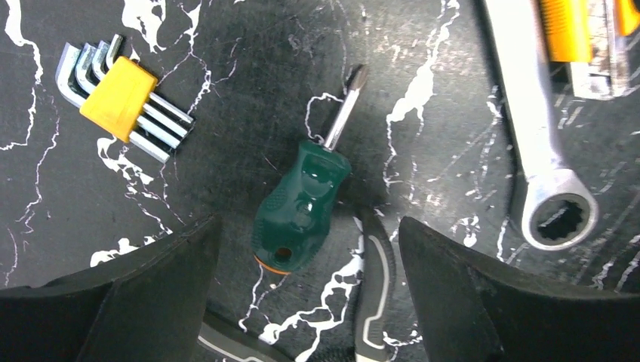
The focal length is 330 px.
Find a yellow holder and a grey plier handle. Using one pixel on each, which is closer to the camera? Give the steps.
Yellow holder: at (117, 99), depth ≈ 14.4 cm
Grey plier handle: at (374, 286), depth ≈ 17.4 cm
Compare the depths: 14.4 < 17.4
Closer: yellow holder
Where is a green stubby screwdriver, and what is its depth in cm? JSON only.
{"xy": [302, 207], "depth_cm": 13.7}
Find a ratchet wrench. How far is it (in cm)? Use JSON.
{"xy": [540, 151], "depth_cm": 14.5}
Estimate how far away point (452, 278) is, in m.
0.092
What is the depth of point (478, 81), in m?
0.144
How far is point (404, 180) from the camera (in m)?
0.162
